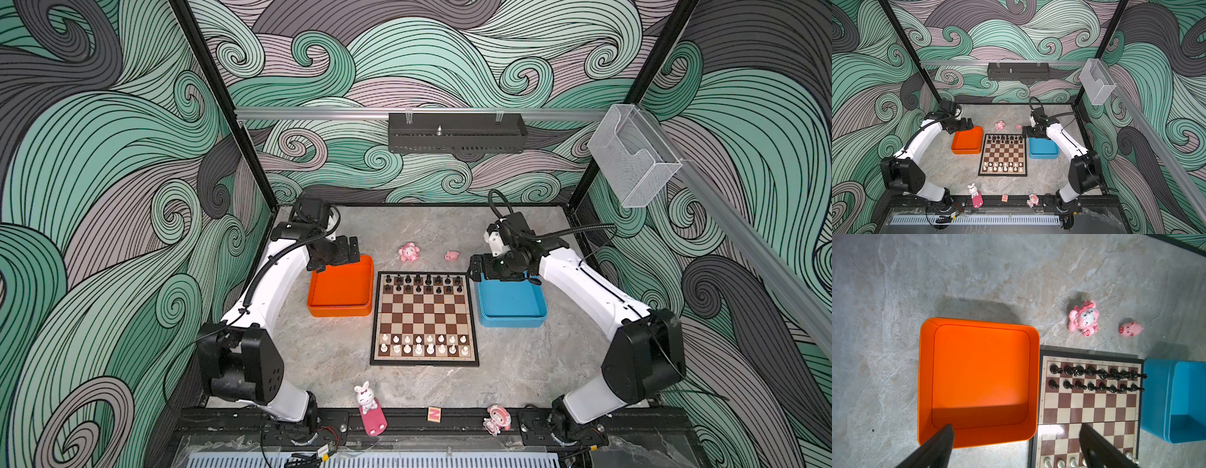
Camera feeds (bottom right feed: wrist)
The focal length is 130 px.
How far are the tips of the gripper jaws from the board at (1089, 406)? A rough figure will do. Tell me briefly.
Roughly 0.27m.
